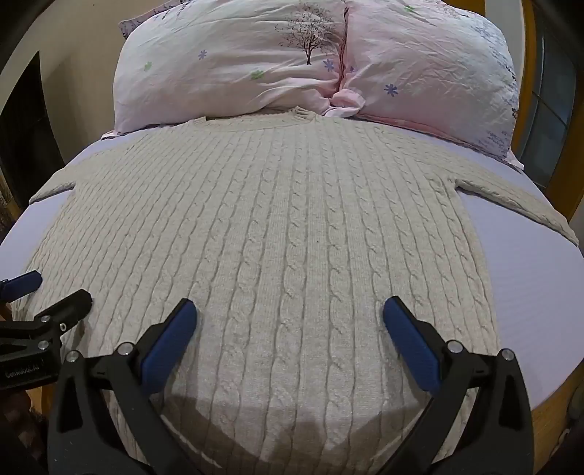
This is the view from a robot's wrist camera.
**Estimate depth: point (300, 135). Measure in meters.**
Looks like 0.260 m.

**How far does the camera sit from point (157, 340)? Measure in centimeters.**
I'd estimate 6.7 cm.

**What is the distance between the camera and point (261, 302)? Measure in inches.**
4.1 in from the camera.

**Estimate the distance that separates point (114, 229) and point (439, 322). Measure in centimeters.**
About 23.5 cm apart.

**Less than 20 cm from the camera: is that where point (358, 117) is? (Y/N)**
N

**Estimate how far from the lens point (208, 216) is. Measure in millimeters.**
It's roughly 150 mm from the lens.

